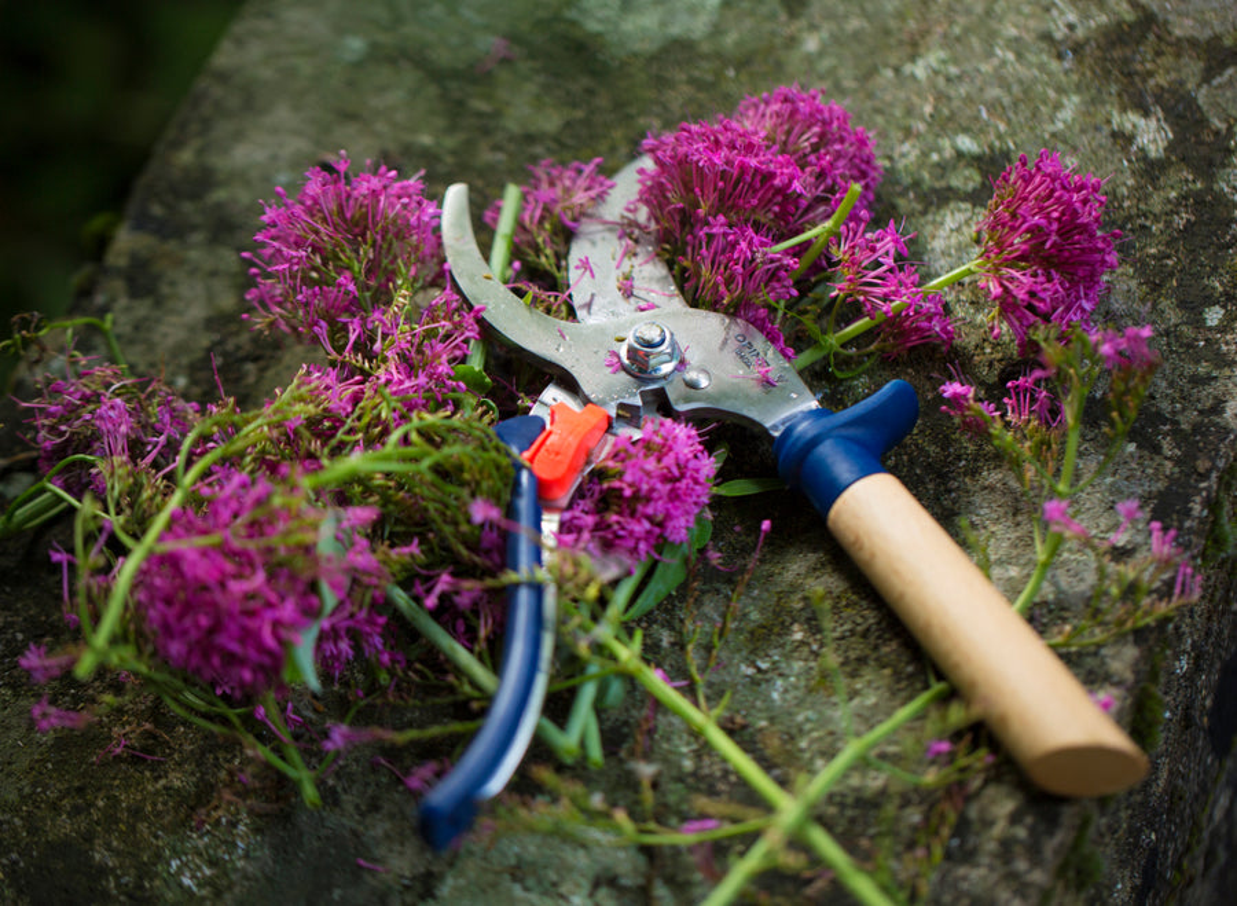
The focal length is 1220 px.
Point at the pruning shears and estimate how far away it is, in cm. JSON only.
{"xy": [811, 455], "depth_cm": 30.1}
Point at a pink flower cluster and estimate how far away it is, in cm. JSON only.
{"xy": [770, 208], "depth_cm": 32.8}
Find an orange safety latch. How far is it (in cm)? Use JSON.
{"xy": [565, 447], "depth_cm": 29.2}
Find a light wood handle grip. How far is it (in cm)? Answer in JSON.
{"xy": [984, 644], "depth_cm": 26.5}
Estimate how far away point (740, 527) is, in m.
0.334
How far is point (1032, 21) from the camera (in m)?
0.415
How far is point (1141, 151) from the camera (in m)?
0.376
